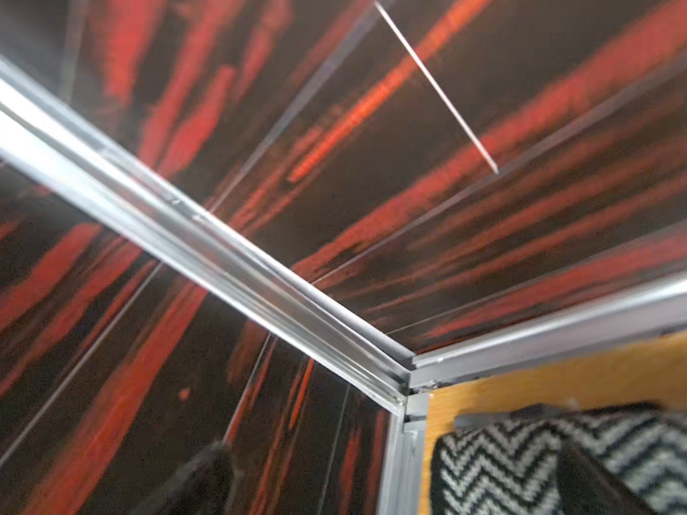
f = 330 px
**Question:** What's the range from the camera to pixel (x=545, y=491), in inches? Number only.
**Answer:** 5.6

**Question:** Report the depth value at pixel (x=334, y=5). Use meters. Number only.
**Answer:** 0.166

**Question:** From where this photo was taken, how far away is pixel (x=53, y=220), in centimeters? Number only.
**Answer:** 25.9

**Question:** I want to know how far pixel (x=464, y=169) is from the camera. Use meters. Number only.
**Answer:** 0.209

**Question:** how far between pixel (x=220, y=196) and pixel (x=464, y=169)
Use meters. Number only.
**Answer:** 0.191

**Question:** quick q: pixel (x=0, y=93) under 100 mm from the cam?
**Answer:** No.

